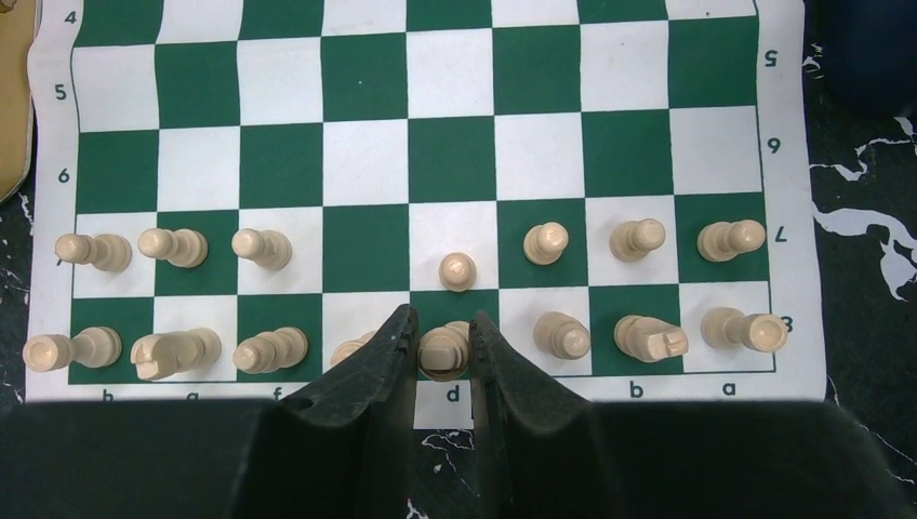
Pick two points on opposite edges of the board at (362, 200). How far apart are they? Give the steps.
True size ≈ 33.3 cm
Edges: (36, 200), (809, 200)
Apparent size = 809 - 36 = 773 px
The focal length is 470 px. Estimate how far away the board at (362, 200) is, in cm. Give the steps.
Distance = focal length · true size / apparent size = 470 · 33.3 / 773 = 20.2 cm
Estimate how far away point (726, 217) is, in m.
0.19
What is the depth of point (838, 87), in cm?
19.1
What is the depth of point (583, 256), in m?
0.19
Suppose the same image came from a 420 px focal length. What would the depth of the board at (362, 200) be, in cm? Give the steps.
Distance = focal length · true size / apparent size = 420 · 33.3 / 773 = 18.1 cm
